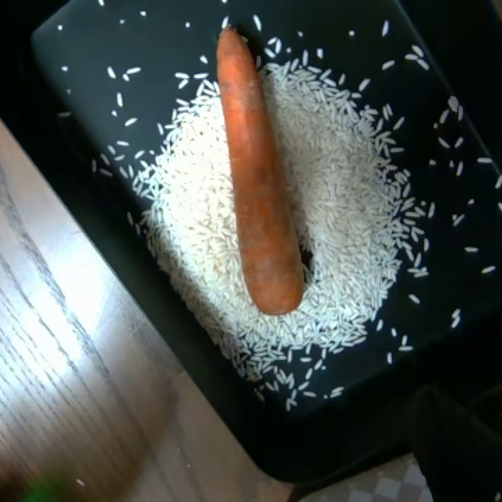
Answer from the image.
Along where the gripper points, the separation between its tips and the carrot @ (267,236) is 12.1 cm.
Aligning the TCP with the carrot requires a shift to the right.
